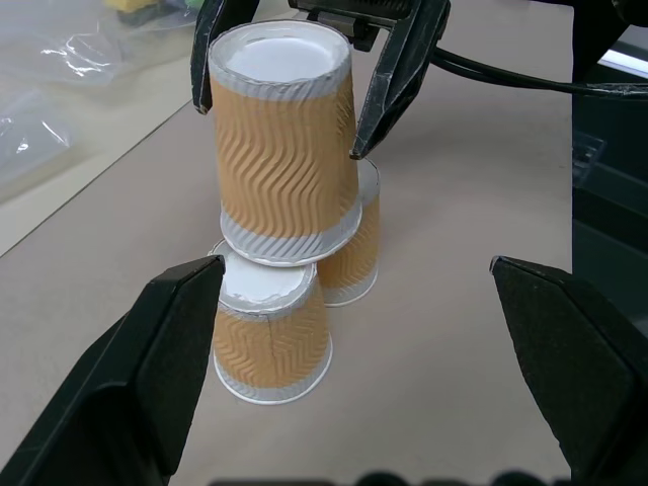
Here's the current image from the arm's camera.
the depth at the top cup at pixel (286, 168) (centimetres)? Leave out the unit.
Answer:
14.9
Is the point at (172, 357) less than 4 cm away from where the picture was taken? Return a boolean.
Answer:
False
Less than 20 cm from the camera: is that where the point at (73, 228) is? Return a boolean.
Answer:
False
i need the depth for the point at (343, 360)
Answer in centimetres. Leave out the unit.
Answer:
24.1
Does the point at (120, 285) appear closer to the camera than the point at (176, 384) in this picture? Return a boolean.
Answer:
False
Measure the straight-line distance from the top cup at pixel (286, 168) to the point at (176, 384). Answer in centimetres. Leave out the unit.
Answer:
9.5
Distance from camera to the point at (94, 265): does it exceed 47 cm? Return a boolean.
Answer:
False
